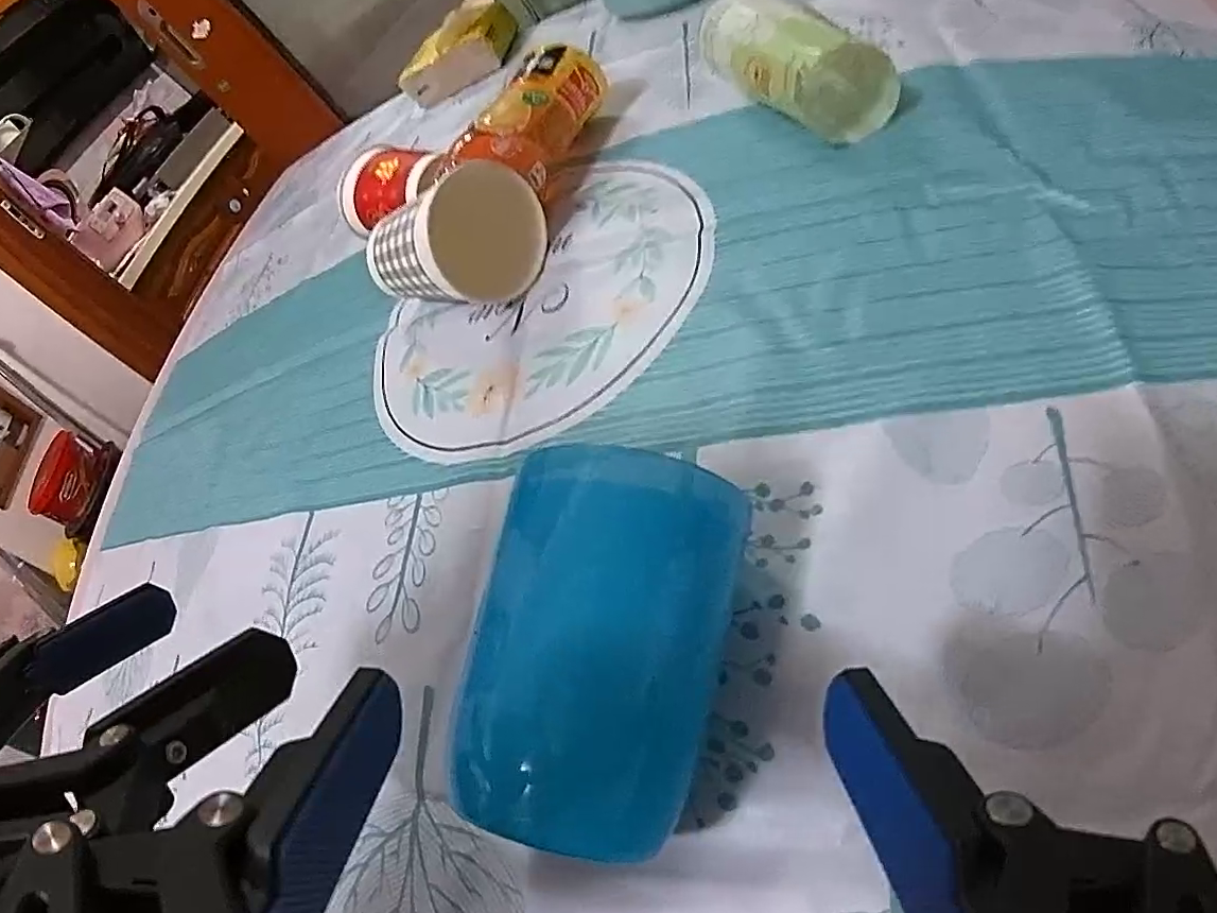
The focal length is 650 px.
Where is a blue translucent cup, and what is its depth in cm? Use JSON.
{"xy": [601, 630], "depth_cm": 14.5}
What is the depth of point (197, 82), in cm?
63.1
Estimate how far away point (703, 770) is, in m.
0.17
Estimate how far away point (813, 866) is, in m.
0.15
